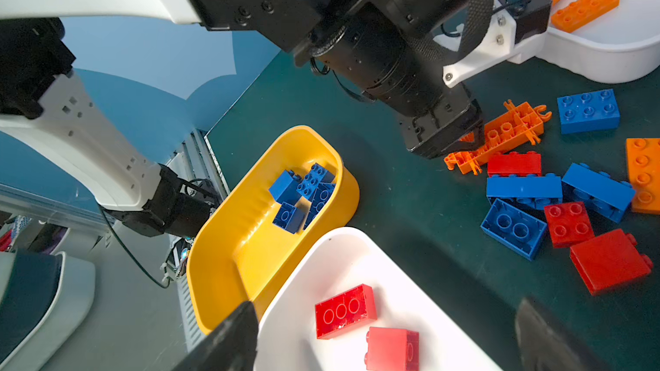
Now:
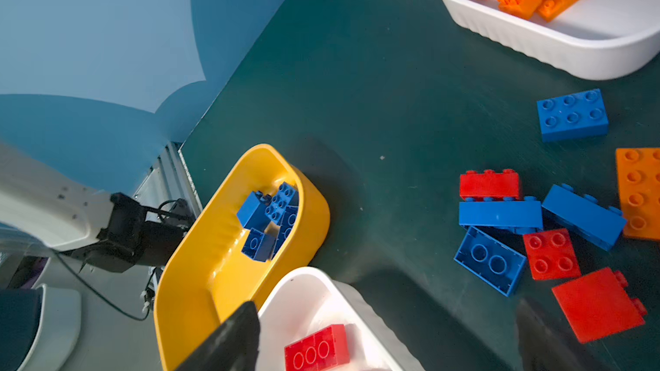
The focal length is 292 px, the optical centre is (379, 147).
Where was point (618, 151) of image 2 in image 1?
[628, 140]
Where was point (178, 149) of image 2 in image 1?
[204, 136]
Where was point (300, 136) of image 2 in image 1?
[330, 126]
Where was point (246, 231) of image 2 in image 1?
[277, 205]
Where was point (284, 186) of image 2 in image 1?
[315, 166]
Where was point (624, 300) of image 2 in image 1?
[633, 254]
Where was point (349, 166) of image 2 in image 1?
[379, 152]
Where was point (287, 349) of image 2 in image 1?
[318, 306]
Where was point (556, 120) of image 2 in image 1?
[574, 113]
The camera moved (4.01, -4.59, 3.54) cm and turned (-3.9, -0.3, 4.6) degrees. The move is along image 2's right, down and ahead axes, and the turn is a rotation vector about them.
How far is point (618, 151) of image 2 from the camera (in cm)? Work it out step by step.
Match in image 1: (628, 140)
Lens distortion: small
Corrected for the turn = (628, 140) rotated by (3.9, 0.3, -4.6) degrees = (630, 100)
Disparity in y = 100 - 151 = -51 px
Pixels from centre = 100 - 147 = -47 px
Depth = (focal length * move down - pixels from centre * move ahead) / disparity = (292 * (-4.59) - (-47) * 3.54) / (-51) = (-1340.28 - (-166.38)) / (-51) = -1173.9 / (-51) = 23.0 cm
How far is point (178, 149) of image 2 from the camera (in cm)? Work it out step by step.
Match in image 1: (204, 136)
Lens distortion: small
Corrected for the turn = (204, 136) rotated by (3.9, 0.3, -4.6) degrees = (204, 130)
Disparity in x = 204 - 178 = 26 px
Pixels from centre = 204 - 379 = -175 px
Depth = (focal length * move right - pixels from centre * move ahead) / disparity = (292 * 4.01 - (-175) * 3.54) / 26 = (1170.92 - (-619.5)) / 26 = 1790.42 / 26 = 68.9 cm
